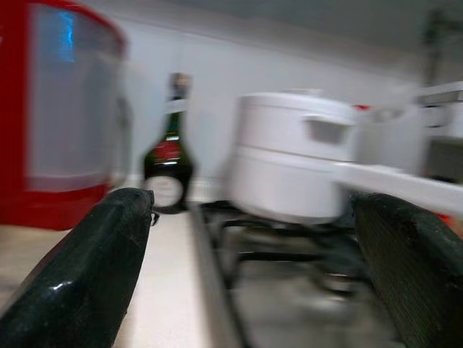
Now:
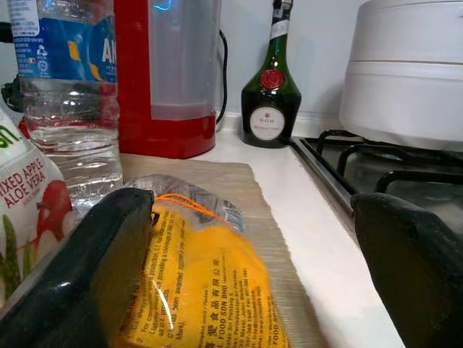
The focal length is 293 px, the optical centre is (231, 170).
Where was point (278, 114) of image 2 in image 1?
[174, 183]
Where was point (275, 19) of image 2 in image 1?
[172, 97]
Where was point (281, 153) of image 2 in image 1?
[173, 219]
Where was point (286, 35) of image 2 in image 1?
[184, 111]
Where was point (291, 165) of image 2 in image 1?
[180, 235]
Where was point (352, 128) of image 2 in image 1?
[235, 202]
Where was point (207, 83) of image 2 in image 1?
[98, 154]
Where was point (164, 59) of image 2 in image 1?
[49, 133]
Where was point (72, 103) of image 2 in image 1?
out of view
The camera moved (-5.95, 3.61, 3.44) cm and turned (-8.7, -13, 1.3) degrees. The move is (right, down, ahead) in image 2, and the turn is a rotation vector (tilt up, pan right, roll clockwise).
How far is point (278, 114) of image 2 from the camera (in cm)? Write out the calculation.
In image 1: (174, 183)
Lens distortion: small
Without the rotation = (174, 183) rotated by (8.7, 13, -1.3) degrees = (241, 139)
Disparity in x = 241 - 278 = -37 px
Pixels from centre = 241 - 231 = 10 px
Depth = (focal length * move right - pixels from centre * move ahead) / disparity = (293 * (-5.95) - 10 * 3.44) / (-37) = (-1743.35 - 34.4) / (-37) = -1777.75 / (-37) = 48.0 cm
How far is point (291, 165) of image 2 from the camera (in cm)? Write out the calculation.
In image 1: (180, 235)
Lens distortion: small
Without the rotation = (180, 235) rotated by (8.7, 13, -1.3) degrees = (248, 189)
Disparity in x = 248 - 291 = -43 px
Pixels from centre = 248 - 231 = 17 px
Depth = (focal length * move right - pixels from centre * move ahead) / disparity = (293 * (-5.95) - 17 * 3.44) / (-43) = (-1743.35 - 58.48) / (-43) = -1801.83 / (-43) = 41.9 cm
